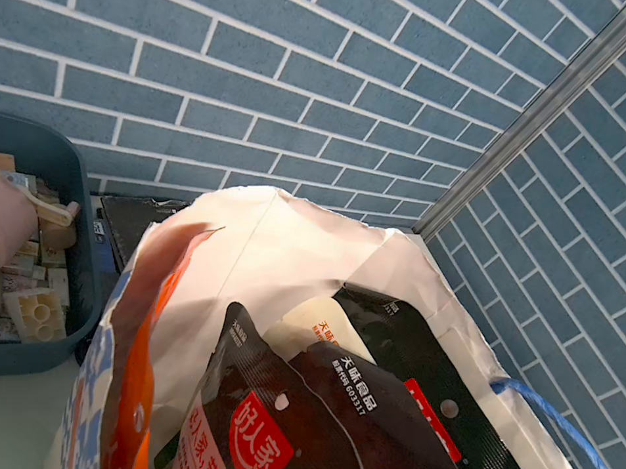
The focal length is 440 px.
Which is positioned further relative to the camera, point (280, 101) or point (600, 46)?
point (600, 46)

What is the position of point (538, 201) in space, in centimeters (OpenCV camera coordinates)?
(37.8, -4.5, 78.8)

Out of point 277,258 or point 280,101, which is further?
point 280,101

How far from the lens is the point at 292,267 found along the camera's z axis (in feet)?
0.74

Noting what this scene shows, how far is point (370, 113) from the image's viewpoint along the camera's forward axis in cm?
64.5

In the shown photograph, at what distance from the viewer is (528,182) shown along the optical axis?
0.80 m

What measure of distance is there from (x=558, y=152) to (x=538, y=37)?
7.21 inches

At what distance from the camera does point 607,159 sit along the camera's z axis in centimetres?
72.4

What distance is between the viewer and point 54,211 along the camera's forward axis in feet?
1.31

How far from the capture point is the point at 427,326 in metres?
0.25

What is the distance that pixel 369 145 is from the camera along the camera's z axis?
69.2 centimetres

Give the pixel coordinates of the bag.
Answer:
(270, 460)

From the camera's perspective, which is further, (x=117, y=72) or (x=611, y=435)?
(x=611, y=435)

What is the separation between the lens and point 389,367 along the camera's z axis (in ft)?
0.76

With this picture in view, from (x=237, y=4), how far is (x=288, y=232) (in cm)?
32.2

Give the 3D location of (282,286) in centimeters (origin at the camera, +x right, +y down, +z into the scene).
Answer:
(-1.7, 2.7, 22.9)

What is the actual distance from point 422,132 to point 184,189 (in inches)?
14.54

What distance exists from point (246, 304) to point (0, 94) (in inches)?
14.07
